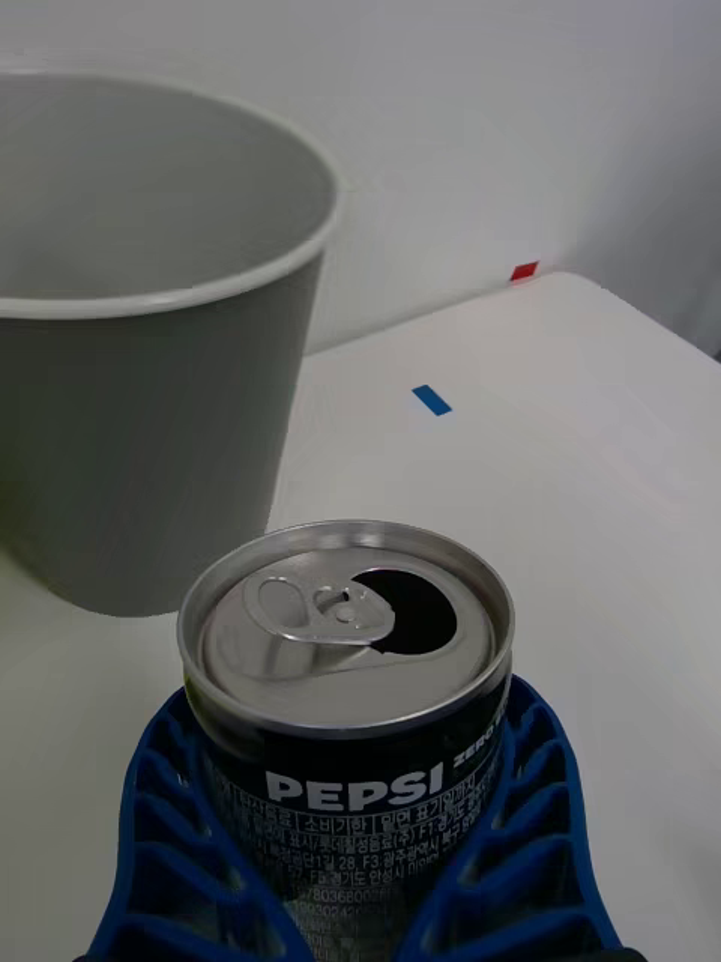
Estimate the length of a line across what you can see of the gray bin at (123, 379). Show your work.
Physical span ~ 27.8 cm
Edge pixels: (168, 86), (168, 609)
Span in the image = 609 - 86 = 523 px
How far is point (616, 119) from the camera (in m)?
0.584
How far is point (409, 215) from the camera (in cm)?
50.5
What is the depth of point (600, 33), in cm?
49.3
